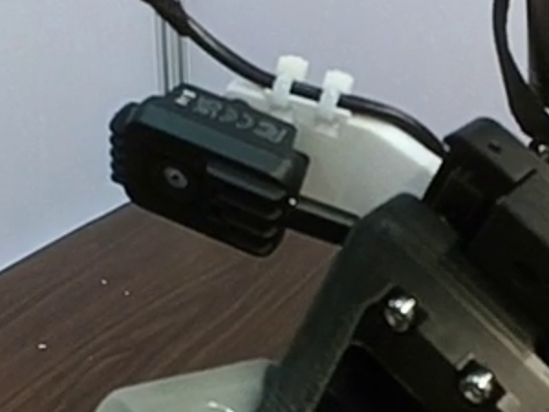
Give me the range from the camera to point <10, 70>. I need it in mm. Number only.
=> 658
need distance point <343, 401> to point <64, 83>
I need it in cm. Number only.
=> 67.3
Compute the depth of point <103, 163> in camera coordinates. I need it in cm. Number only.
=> 80.3
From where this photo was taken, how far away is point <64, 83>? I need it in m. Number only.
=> 0.725
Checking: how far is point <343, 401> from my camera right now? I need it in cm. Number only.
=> 14.5
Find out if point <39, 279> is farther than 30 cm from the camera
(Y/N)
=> Y
